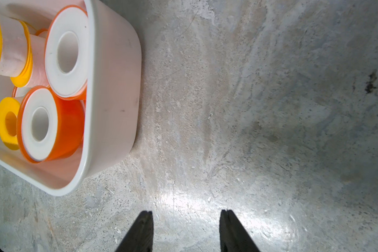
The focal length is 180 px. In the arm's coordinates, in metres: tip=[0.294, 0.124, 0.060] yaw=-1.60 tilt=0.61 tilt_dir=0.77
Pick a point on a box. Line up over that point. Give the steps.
Box: pixel (113, 69)
Going straight down, the gripper lands at: (215, 180)
Gap right in the image ~ -0.065 m
Gap up in the image ~ 0.081 m
Image right, in the arm's axes = (cos(yaw), sin(yaw)) = (cos(-1.60), sin(-1.60)) = (-0.029, -1.000)
Image up, in the arm's axes = (-sin(yaw), cos(yaw)) = (1.000, -0.029)
Move = gap right * image right + gap up * image up = -0.065 * (-0.029, -1.000) + 0.081 * (1.000, -0.029) = (0.083, 0.063) m
Target = tip + move = (0.294, 0.124) + (0.083, 0.063) = (0.377, 0.187) m
Distance to move = sqrt(0.083**2 + 0.063**2) = 0.104 m
Lined up already (within 0.02 m)? 0.104 >= 0.02, so no
